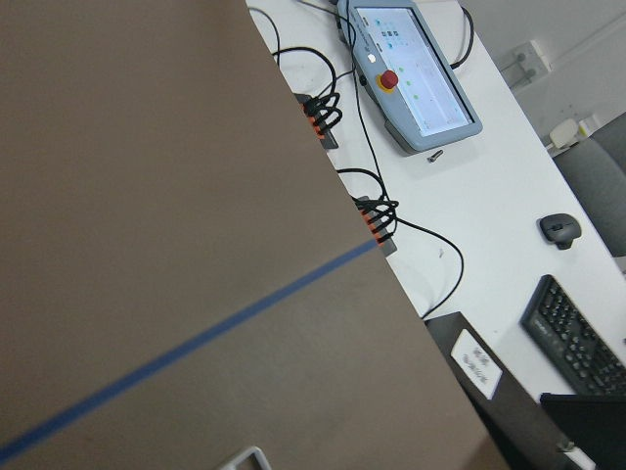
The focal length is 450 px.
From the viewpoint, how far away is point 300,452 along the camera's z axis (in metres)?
0.398

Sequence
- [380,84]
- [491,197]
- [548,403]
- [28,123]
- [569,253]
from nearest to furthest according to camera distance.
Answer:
[28,123]
[548,403]
[380,84]
[491,197]
[569,253]

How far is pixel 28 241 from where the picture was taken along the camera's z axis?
348 mm

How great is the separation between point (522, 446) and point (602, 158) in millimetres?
1225

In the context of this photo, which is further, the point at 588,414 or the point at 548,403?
the point at 548,403

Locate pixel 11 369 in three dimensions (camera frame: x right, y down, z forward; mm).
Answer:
(-212, 95, 315)

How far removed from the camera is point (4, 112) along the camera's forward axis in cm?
37.1

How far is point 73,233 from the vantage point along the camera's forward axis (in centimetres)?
36.6

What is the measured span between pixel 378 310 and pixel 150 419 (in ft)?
0.826

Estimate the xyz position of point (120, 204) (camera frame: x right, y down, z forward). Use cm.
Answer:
(-16.8, -2.5, 39.3)

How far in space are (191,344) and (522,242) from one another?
0.690 m

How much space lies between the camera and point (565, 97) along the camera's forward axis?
2088 mm

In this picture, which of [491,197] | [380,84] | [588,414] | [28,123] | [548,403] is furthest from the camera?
[491,197]

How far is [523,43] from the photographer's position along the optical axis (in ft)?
6.937

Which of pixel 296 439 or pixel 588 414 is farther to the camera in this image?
pixel 588 414

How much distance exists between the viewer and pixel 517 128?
99.3cm

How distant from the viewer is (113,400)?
340 mm

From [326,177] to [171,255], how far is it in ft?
0.668

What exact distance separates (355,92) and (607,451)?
60.3cm

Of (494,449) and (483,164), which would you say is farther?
(483,164)

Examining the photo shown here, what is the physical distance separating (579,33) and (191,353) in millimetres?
2227

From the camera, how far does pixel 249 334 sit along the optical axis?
41.2 centimetres

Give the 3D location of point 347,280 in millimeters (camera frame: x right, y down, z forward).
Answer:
(36, 51, 488)
